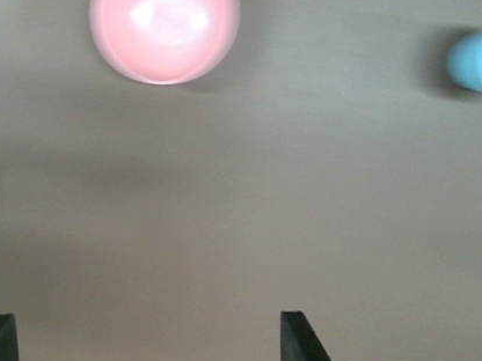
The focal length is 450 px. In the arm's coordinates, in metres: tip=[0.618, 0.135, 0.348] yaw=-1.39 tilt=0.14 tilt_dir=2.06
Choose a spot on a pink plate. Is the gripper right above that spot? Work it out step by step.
Pink plate: pixel (166, 2)
Going straight down, the gripper lands at: (210, 158)
Gap right in the image ≈ -0.046 m
Gap up in the image ≈ 0.171 m
Image right, in the arm's axes = (cos(yaw), sin(yaw)) = (cos(-1.39), sin(-1.39)) = (0.180, -0.984)
Image up, in the arm's axes = (-sin(yaw), cos(yaw)) = (0.984, 0.180)
Move = gap right * image right + gap up * image up = -0.046 * (0.180, -0.984) + 0.171 * (0.984, 0.180) = (0.160, 0.076) m
Goal = tip + move = (0.618, 0.135) + (0.160, 0.076) = (0.778, 0.211) m
Distance to move = sqrt(0.160^2 + 0.076^2) = 0.177 m
Lined up (within 0.02 m)? 0.177 >= 0.02, so no
